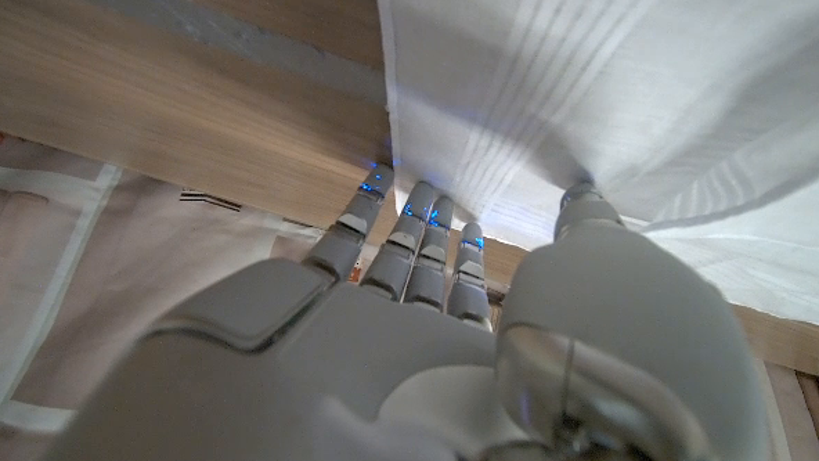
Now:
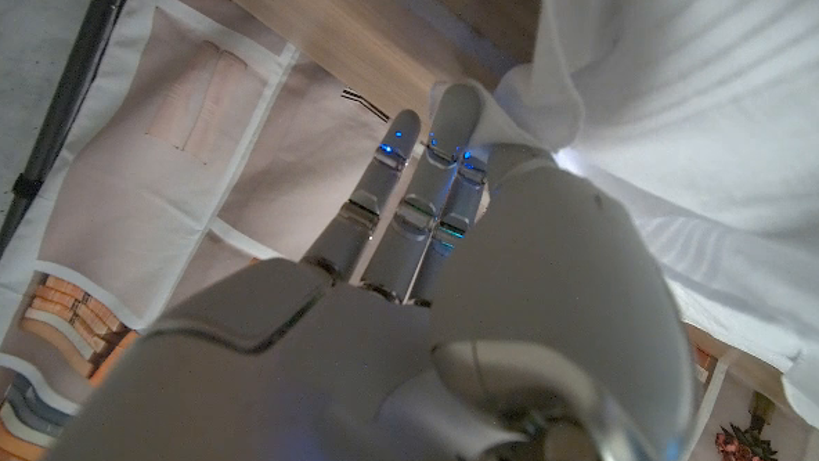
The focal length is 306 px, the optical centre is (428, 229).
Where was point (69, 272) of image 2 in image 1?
out of view
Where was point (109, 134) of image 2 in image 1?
out of view
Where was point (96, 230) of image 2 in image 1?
out of view
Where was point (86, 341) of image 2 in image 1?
out of view
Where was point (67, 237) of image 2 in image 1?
out of view
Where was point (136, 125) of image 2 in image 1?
out of view
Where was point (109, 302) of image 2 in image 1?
out of view
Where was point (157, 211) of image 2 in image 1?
out of view
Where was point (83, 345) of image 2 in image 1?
out of view
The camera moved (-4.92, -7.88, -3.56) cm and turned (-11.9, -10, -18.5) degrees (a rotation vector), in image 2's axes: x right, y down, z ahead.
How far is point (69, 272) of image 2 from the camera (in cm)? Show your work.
Match in image 1: out of view, so can't triangulate
Depth by eye ≈ 38.0 cm
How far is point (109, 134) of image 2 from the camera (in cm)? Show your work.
Match in image 1: out of view, so can't triangulate
Depth by eye ≈ 38.5 cm
